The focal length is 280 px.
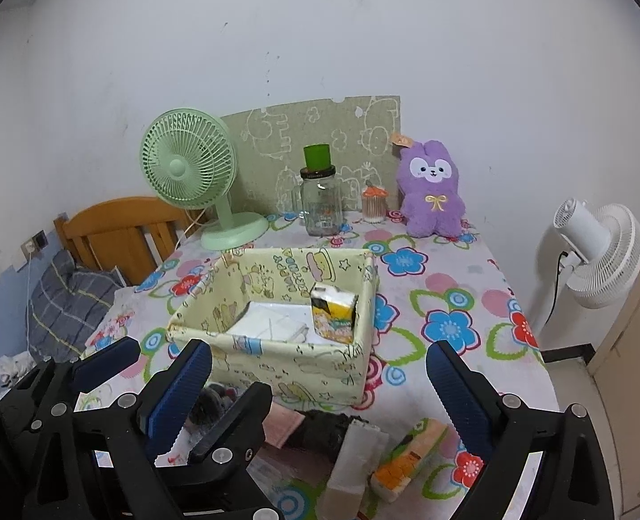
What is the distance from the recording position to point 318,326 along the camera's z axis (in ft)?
1.045

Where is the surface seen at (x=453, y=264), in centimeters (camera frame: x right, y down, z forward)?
(23.4, 0.7, 44.3)

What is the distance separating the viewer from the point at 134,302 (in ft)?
1.494

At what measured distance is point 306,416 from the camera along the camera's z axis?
8.90 inches

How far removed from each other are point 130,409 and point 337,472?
0.181m

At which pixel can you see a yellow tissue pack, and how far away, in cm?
[334,315], 28.6 cm

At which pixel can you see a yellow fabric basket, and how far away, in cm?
(303,362), 22.1 cm

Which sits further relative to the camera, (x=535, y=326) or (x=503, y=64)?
(x=535, y=326)

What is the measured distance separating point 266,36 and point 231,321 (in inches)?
24.64

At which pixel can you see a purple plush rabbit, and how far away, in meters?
[432,195], 0.506 meters

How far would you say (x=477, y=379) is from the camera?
0.254 ft

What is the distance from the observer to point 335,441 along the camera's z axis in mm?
198

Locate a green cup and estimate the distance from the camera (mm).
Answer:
[317,157], 509 mm

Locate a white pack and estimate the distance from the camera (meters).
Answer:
(272, 324), 0.325 meters

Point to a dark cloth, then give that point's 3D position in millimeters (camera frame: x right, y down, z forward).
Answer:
[321,429], at (1, 145, 204)

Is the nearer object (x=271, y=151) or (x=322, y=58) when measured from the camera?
(x=322, y=58)

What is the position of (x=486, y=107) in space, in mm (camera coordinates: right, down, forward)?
(390, -360, 486)

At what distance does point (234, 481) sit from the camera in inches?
2.42

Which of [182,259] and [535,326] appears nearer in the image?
[182,259]

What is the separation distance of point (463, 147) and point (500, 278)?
1.125 feet

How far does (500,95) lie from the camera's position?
458 mm

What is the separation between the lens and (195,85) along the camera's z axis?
0.564 meters

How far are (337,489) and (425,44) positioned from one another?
2.467 feet
